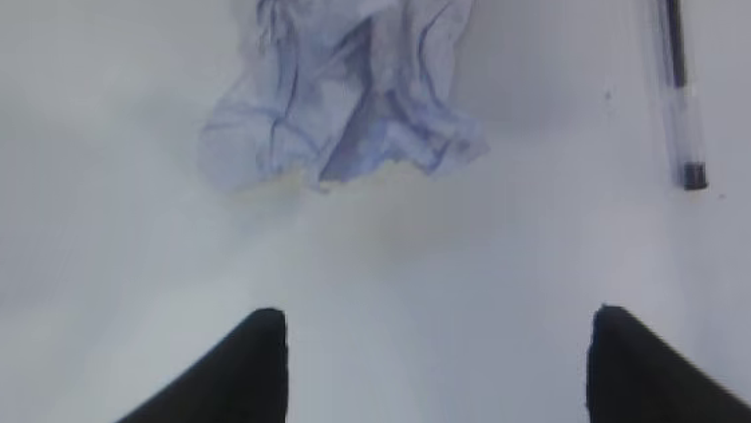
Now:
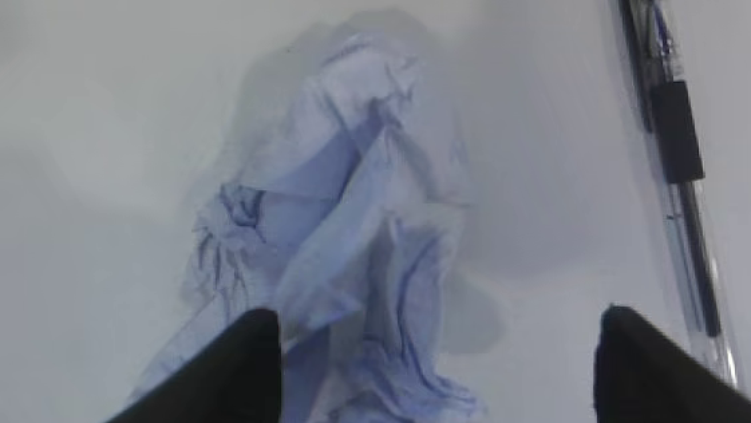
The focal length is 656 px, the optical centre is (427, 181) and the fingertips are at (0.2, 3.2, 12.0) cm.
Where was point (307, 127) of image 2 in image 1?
out of view
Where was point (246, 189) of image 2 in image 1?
out of view
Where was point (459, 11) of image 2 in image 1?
out of view
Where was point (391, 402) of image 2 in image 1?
[409, 112]
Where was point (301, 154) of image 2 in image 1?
out of view
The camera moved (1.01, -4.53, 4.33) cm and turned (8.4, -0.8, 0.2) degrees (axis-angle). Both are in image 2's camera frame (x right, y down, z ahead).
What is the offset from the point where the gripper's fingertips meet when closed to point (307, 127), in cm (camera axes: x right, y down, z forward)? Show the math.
In image 1: out of view, so can't triangulate
Estimated depth ≈ 16.4 cm
Right of the camera = (x - centre x) * depth / focal length = (307 - 427) * 16.4 / 656 = -3.0 cm
Down from the camera = (y - centre y) * depth / focal length = (127 - 181) * 16.4 / 656 = -1.3 cm
Offset = (right, down, depth) - fingertips = (-3.0, -1.3, 16.4) - (0.2, 3.2, 12.0) = (-3.2, -4.5, 4.4) cm
Is that point where the fingertips would close? no
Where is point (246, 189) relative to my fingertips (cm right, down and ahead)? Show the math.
In image 1: out of view, so can't triangulate
Estimated depth ≈ 17.3 cm
Right of the camera = (x - centre x) * depth / focal length = (246 - 427) * 17.3 / 656 = -4.8 cm
Down from the camera = (y - centre y) * depth / focal length = (189 - 181) * 17.3 / 656 = 0.2 cm
Offset = (right, down, depth) - fingertips = (-4.8, 0.2, 17.3) - (0.2, 3.2, 12.0) = (-5.0, -3.0, 5.3) cm
Is that point where the fingertips would close? no
